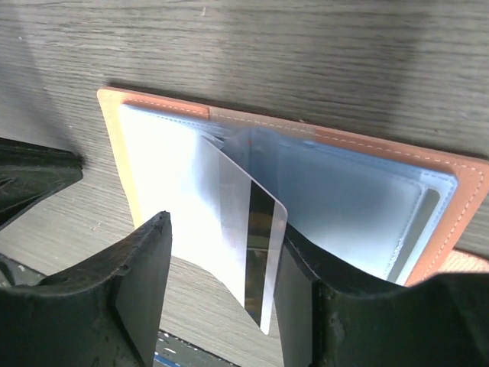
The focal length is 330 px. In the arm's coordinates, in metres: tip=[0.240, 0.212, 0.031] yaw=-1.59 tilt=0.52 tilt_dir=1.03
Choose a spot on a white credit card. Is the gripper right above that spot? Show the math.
White credit card: pixel (227, 214)
Going straight down, the gripper lands at: (222, 217)
Error right in the image ≈ 0.003 m
Error up in the image ≈ 0.003 m
Image right, in the arm's axes = (cos(yaw), sin(yaw)) = (cos(-1.59), sin(-1.59)) = (-0.019, -1.000)
Image up, in the arm's axes = (-sin(yaw), cos(yaw)) = (1.000, -0.019)
Move = error right × image right + error up × image up = 0.003 × (-0.019, -1.000) + 0.003 × (1.000, -0.019) = (0.003, -0.003) m
Goal = tip + move = (0.240, 0.212) + (0.003, -0.003) = (0.243, 0.209) m
Distance to move = √(0.003² + (-0.003)²) = 0.004 m
Lined up (within 0.02 m)? 0.004 < 0.02, so yes
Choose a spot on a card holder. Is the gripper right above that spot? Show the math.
Card holder: pixel (364, 202)
Going straight down, the gripper lands at: (222, 217)
Error right in the image ≈ 0.057 m
Error up in the image ≈ 0.022 m
Image right, in the arm's axes = (cos(yaw), sin(yaw)) = (cos(-1.59), sin(-1.59)) = (-0.019, -1.000)
Image up, in the arm's axes = (-sin(yaw), cos(yaw)) = (1.000, -0.019)
Move = error right × image right + error up × image up = 0.057 × (-0.019, -1.000) + 0.022 × (1.000, -0.019) = (0.021, -0.057) m
Goal = tip + move = (0.240, 0.212) + (0.021, -0.057) = (0.261, 0.155) m
Distance to move = √(0.021² + (-0.057)²) = 0.061 m
Lined up (within 0.02 m)? 0.061 ≥ 0.02, so no
